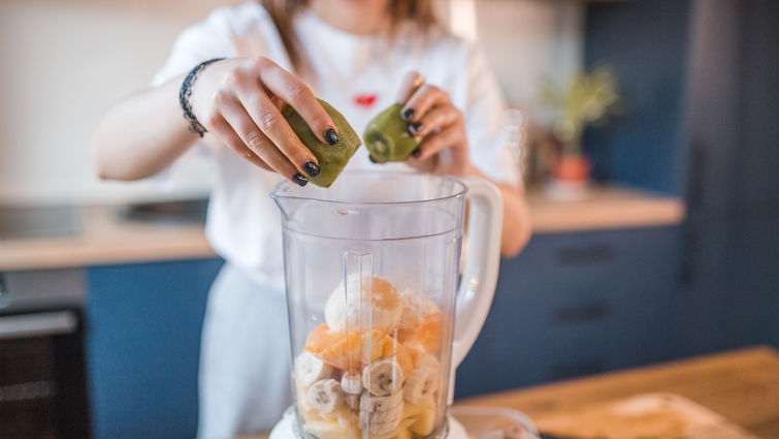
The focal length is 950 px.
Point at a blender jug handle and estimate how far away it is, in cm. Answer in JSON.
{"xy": [478, 268], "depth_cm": 74.2}
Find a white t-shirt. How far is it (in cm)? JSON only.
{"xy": [348, 92], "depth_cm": 108.6}
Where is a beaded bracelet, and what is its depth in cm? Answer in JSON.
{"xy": [187, 95], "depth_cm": 72.3}
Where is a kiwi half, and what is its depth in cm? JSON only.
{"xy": [323, 149], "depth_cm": 65.6}
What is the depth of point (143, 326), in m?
1.557
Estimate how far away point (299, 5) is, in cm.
108.4
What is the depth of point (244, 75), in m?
0.648
